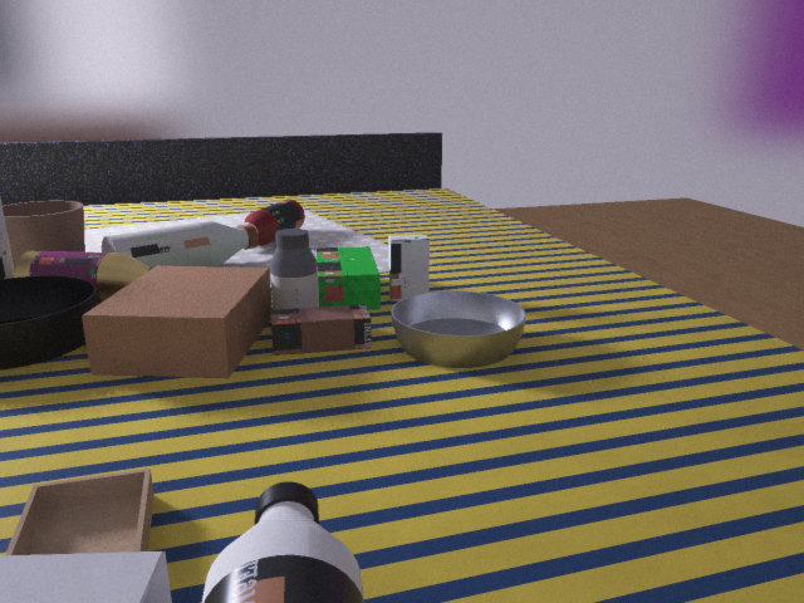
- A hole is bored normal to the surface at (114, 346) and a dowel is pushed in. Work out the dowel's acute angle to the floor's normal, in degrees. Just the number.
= 90
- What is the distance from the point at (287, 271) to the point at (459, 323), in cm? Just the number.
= 16.7
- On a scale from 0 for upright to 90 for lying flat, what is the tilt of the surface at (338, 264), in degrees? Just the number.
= 90
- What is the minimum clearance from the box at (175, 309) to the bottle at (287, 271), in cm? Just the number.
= 0.7
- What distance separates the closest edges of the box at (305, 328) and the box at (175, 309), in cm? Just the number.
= 1.5
